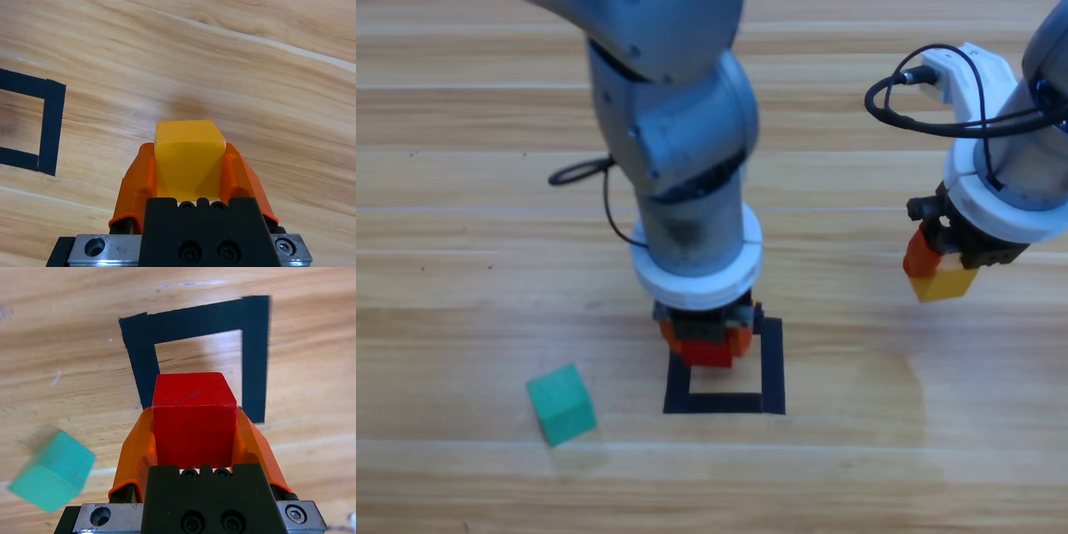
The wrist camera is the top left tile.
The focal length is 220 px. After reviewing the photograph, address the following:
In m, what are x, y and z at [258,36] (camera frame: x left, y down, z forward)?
(-0.076, -0.096, 0.203)

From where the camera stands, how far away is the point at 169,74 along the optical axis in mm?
213

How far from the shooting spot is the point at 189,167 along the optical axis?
0.434ft

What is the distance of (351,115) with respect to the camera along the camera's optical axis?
22.2 centimetres

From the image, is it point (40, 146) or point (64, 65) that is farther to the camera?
point (40, 146)

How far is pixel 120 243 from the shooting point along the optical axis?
79 millimetres

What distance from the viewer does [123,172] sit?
9.45 inches

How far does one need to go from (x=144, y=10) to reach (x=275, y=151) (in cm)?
19.2

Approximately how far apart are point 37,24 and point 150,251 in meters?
0.231

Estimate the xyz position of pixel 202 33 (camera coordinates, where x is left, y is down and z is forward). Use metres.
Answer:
(-0.023, -0.098, 0.203)

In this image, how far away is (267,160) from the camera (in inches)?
9.26

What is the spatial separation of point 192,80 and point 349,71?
153mm

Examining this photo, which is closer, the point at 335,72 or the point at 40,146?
the point at 335,72

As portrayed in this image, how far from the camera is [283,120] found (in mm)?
224

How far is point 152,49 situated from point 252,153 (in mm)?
147

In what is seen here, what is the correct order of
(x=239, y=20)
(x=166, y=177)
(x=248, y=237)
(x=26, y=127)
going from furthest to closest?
(x=26, y=127) > (x=239, y=20) > (x=166, y=177) > (x=248, y=237)

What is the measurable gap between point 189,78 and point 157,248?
0.572 feet

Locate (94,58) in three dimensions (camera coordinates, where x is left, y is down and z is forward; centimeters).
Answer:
(8.1, -7.7, 20.9)

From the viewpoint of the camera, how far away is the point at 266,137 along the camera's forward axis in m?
0.229

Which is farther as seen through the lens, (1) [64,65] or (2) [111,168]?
(2) [111,168]

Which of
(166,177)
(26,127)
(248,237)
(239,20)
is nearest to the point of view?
(248,237)

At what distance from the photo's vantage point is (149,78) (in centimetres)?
21.4

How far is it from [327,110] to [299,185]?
0.085 m
